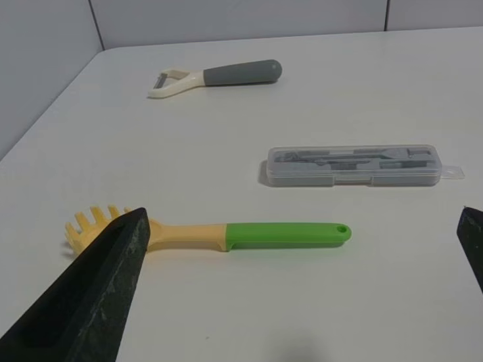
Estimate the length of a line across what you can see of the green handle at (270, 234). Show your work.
True span: about 7.6 cm
Edges: (226, 236), (350, 232)
Span in the image = sqrt((350 - 226)^2 + (236 - 232)^2) = 124 px
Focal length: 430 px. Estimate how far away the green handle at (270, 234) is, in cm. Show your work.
Depth = focal length * true span / span in the image = 430 * 7.6 / 124 = 26.4 cm
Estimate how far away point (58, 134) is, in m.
0.410
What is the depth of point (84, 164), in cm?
36.4
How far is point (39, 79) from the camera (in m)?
0.447
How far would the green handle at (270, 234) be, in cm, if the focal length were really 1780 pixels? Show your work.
Depth = focal length * true span / span in the image = 1780 * 7.6 / 124 = 109.1 cm
